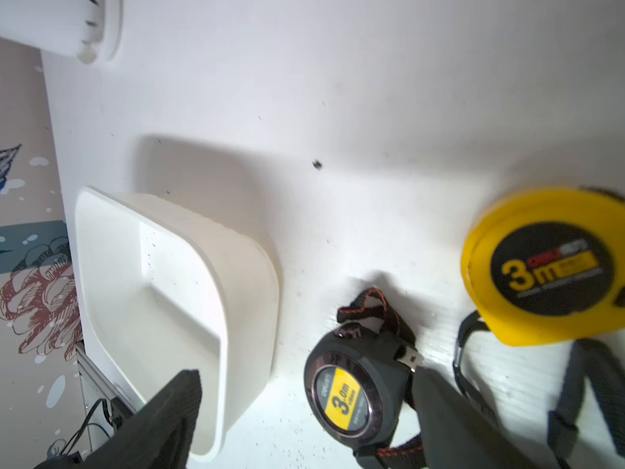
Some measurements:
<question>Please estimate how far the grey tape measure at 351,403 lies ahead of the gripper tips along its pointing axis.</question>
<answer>0.028 meters</answer>
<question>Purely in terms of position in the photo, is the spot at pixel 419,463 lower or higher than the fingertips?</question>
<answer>lower</answer>
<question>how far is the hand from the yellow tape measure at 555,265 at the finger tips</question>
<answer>0.100 meters</answer>
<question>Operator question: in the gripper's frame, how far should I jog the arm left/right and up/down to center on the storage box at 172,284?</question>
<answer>0.152 meters left; 0.095 meters down</answer>
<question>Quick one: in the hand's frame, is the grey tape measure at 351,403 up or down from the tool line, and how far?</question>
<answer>0.054 meters down</answer>
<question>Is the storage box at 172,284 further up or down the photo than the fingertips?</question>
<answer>up</answer>
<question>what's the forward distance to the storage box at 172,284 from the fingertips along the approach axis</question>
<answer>0.179 meters</answer>
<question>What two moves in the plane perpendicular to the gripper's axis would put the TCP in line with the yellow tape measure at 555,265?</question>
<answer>0.092 meters right; 0.034 meters up</answer>
